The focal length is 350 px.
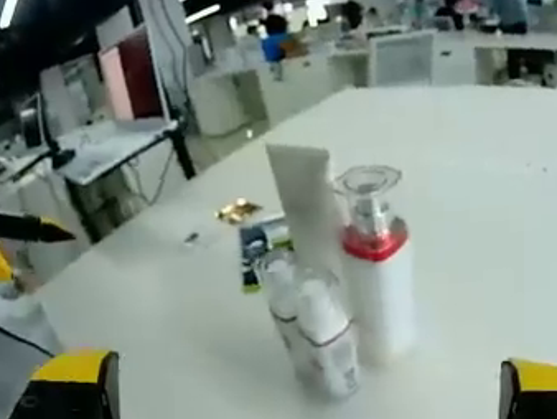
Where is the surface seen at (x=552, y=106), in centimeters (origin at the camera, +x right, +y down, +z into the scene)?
(69.4, -25.7, 64.7)

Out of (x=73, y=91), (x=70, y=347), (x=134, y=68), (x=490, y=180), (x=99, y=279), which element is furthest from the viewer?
(x=73, y=91)

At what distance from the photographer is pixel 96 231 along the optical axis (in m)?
1.704

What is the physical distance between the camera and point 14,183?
139.0 cm

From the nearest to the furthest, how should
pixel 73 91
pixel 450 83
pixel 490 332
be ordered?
pixel 490 332 < pixel 450 83 < pixel 73 91

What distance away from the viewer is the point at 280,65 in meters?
2.803

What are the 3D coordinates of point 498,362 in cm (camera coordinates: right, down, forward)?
(17.9, 12.8, 22.3)

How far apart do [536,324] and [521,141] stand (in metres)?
0.448

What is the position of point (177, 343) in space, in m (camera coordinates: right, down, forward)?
(-0.111, 0.146, 0.346)

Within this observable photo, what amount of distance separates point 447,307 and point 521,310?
75 millimetres

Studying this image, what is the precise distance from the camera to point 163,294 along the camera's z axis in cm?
43.1

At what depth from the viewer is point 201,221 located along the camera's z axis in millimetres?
583

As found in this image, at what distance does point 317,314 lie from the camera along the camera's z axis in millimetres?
204

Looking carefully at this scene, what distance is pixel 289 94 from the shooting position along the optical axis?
2.902 metres

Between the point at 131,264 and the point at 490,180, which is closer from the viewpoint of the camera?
the point at 490,180

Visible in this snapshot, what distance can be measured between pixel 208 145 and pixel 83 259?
3258 mm

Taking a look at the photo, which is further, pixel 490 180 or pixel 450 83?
pixel 450 83

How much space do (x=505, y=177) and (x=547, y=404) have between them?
491 millimetres

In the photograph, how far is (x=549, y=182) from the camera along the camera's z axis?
0.402 meters

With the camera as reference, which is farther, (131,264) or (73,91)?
(73,91)

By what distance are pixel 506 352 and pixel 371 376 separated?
0.119m

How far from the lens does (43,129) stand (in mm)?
1210

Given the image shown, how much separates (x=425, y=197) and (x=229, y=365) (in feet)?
1.137
